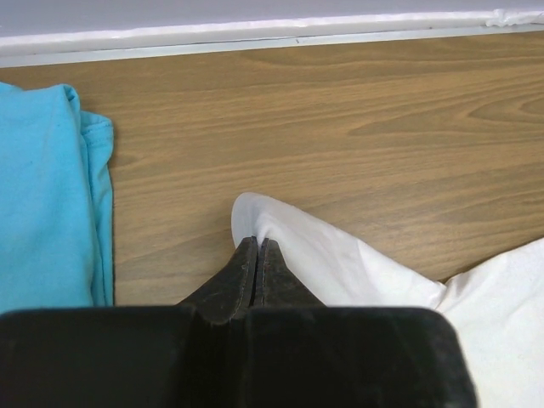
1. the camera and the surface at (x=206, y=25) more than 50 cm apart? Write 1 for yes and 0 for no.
0
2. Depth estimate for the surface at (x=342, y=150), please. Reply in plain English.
It's about 23.7 cm away.
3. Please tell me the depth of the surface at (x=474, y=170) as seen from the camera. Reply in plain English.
24.7 cm.
